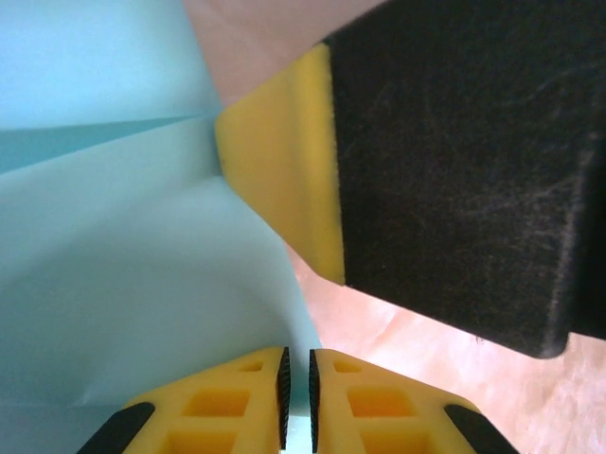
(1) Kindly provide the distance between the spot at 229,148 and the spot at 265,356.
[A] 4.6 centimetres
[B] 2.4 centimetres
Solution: A
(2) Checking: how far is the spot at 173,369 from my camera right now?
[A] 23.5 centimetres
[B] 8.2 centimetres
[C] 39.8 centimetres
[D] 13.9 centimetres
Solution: B
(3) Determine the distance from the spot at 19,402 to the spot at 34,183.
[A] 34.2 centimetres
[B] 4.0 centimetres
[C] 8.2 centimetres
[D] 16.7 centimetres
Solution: B
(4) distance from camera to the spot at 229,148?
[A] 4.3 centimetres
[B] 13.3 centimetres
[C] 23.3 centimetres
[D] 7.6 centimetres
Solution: D
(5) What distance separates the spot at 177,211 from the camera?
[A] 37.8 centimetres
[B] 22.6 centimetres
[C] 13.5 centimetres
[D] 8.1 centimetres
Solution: D
